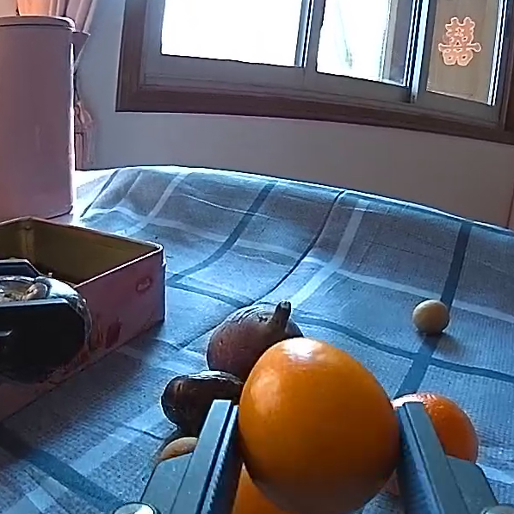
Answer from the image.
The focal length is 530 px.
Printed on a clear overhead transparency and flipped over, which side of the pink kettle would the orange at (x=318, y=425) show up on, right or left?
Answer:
Left
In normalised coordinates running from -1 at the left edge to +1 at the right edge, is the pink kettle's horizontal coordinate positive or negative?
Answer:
Negative
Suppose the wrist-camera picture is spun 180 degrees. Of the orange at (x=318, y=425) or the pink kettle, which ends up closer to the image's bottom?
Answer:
The pink kettle
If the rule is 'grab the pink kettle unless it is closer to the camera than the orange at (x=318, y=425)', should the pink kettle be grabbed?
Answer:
Yes
